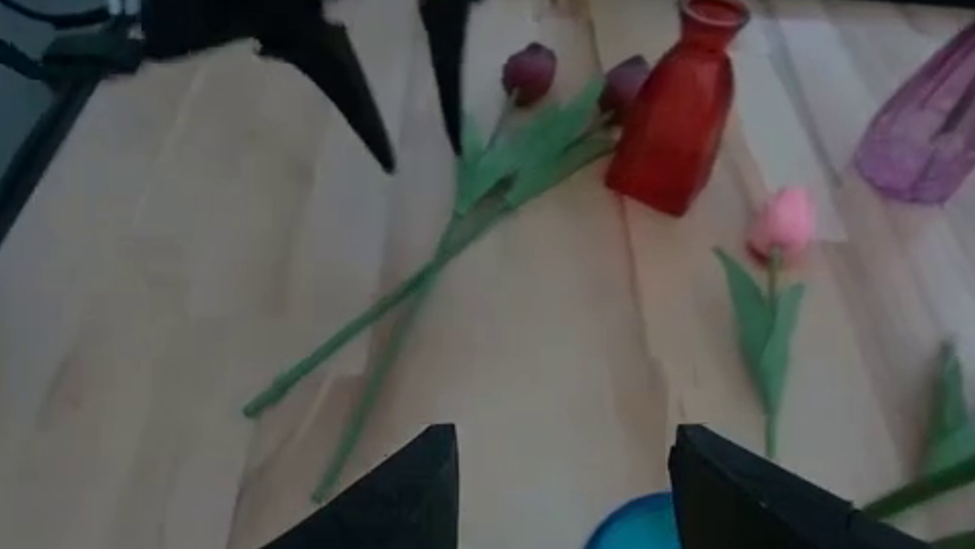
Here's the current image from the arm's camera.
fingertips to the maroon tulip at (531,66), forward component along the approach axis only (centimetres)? That'd be 36.8cm.
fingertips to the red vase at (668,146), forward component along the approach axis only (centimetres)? That'd be 28.6cm.
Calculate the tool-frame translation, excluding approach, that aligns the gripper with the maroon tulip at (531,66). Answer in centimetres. It's 0.4cm to the right and 6.9cm up in the gripper's frame.
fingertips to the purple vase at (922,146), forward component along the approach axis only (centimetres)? That'd be 32.0cm.
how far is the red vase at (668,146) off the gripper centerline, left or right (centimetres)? My estimate is 7.8cm to the right.
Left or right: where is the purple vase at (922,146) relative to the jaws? Right, judging by the image.
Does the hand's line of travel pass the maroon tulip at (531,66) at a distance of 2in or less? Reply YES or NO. NO
